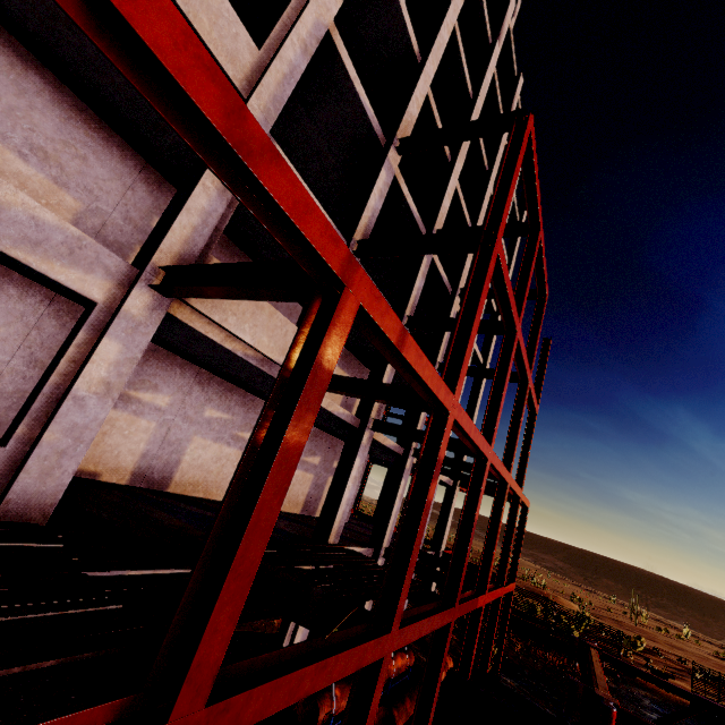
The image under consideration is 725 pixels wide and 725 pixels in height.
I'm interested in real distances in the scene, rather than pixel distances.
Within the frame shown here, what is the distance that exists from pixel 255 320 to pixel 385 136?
25.9 ft

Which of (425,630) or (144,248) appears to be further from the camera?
(425,630)

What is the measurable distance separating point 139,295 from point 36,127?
17.5 ft

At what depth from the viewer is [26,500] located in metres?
4.81

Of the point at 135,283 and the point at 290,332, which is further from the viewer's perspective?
the point at 290,332

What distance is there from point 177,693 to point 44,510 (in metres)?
3.89

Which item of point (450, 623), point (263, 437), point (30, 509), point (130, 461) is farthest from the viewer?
point (130, 461)

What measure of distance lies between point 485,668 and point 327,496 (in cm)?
1029

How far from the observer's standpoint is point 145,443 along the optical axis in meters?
10.1

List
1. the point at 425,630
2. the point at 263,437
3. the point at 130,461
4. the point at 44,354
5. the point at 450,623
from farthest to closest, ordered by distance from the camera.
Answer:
the point at 130,461 → the point at 450,623 → the point at 44,354 → the point at 425,630 → the point at 263,437

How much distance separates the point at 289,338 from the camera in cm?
870

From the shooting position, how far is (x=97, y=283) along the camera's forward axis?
5320mm

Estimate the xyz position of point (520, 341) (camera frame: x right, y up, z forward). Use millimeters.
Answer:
(5115, 678, 11734)

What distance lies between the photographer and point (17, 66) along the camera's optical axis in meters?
7.16

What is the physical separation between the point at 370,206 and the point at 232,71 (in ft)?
15.7

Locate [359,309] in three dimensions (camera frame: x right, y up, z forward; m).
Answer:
(-0.03, 0.64, 4.39)

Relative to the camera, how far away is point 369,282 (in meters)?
4.00

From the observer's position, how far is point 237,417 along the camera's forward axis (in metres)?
12.6

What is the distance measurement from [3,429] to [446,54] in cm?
1997

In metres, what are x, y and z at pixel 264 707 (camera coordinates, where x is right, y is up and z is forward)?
(-0.91, -3.22, 3.38)

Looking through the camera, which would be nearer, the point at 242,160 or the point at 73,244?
the point at 242,160

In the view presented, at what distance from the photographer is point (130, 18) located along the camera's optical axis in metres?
1.86

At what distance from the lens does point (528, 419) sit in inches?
692
